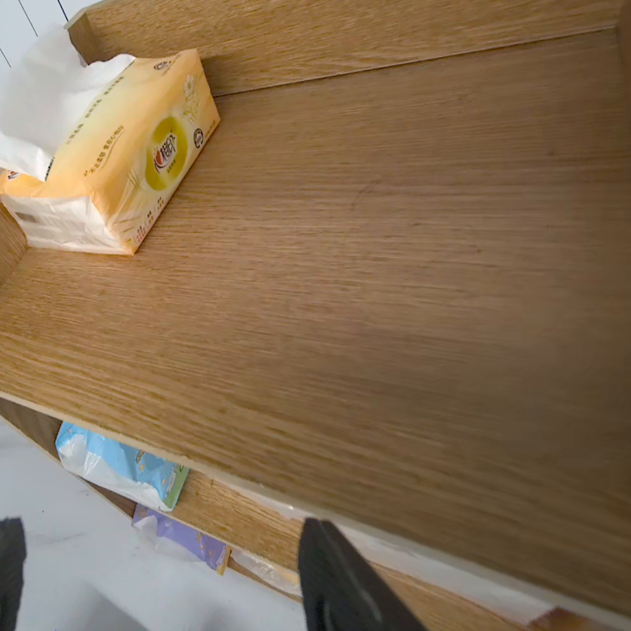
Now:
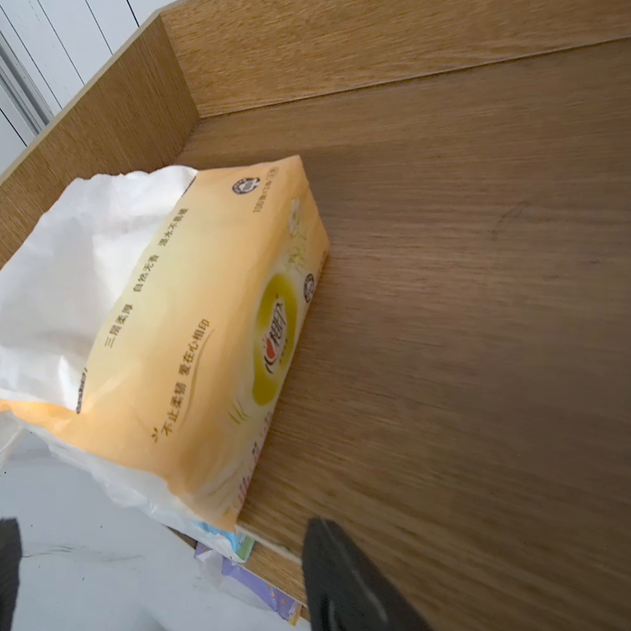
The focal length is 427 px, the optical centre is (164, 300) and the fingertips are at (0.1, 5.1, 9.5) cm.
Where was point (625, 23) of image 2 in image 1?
[452, 43]
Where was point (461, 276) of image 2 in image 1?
[327, 239]
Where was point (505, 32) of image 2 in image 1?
[369, 45]
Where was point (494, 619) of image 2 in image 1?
[331, 480]
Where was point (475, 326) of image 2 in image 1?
[334, 276]
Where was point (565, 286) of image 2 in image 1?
[397, 242]
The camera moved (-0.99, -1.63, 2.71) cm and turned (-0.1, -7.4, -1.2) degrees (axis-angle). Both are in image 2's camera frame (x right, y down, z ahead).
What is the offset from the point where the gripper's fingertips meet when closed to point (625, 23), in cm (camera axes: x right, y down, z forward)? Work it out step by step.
Match in image 1: (452, 43)
Lens distortion: small
Without the rotation = (452, 43) rotated by (0.1, 7.4, 1.2) degrees = (547, 22)
Shift in x = 547 - 625 = -78 px
Pixels from centre = 547 - 164 = 383 px
Depth = (focal length * move right - pixels from centre * move ahead) / shift = (427 * (-0.99) - 383 * 2.71) / (-78) = (-422.73 - 1037.93) / (-78) = -1460.66 / (-78) = 18.7 cm
Right of the camera: about 20.3 cm
Down from the camera: about -11.3 cm
From the fingertips = (right, down, depth) - fingertips = (20.3, -11.3, 18.7) - (0.1, 5.1, 9.5) = (20.2, -16.4, 9.2) cm
Between the fingers? no
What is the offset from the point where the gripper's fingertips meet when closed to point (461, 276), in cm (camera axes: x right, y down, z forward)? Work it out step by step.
Match in image 1: (327, 239)
Lens distortion: small
Without the rotation = (327, 239) rotated by (0.1, 7.4, 1.2) degrees = (395, 239)
Shift in x = 395 - 461 = -66 px
Pixels from centre = 395 - 164 = 231 px
Depth = (focal length * move right - pixels from centre * move ahead) / shift = (427 * (-0.99) - 231 * 2.71) / (-66) = (-422.73 - 626.01) / (-66) = -1048.74 / (-66) = 15.9 cm
Right of the camera = (x - centre x) * depth / focal length = (461 - 164) * 15.9 / 427 = 11.1 cm
Down from the camera = (y - centre y) * depth / focal length = (276 - 300) * 15.9 / 427 = -0.9 cm
From the fingertips = (right, down, depth) - fingertips = (11.1, -0.9, 15.9) - (0.1, 5.1, 9.5) = (11.0, -6.0, 6.4) cm
Between the fingers? no
